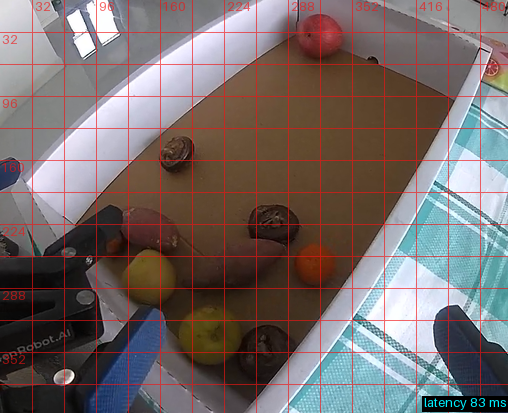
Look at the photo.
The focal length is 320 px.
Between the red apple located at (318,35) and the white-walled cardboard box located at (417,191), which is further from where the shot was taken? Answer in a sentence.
In this photo, of the white-walled cardboard box located at (417,191) and the red apple located at (318,35), the more distant one is the red apple.
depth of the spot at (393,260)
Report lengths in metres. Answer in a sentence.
The spot at (393,260) is at a depth of 0.279 m.
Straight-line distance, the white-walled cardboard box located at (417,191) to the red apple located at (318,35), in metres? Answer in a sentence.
The estimated distance from the red apple located at (318,35) to the white-walled cardboard box located at (417,191) is 0.301 m.
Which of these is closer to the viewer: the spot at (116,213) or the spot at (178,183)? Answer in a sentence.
Weighing the spot at (116,213) against the spot at (178,183) for camera distance, the nearer is the spot at (116,213).
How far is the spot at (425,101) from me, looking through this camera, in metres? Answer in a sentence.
The photo places the spot at (425,101) at a depth of 0.369 m.
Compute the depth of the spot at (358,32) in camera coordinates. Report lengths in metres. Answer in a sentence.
From where the picture was taken, the spot at (358,32) is about 0.399 m away.
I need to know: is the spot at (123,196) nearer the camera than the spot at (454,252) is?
No.
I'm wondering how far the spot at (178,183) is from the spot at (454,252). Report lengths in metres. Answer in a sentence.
distance from the spot at (454,252) to the spot at (178,183) is roughly 0.303 m
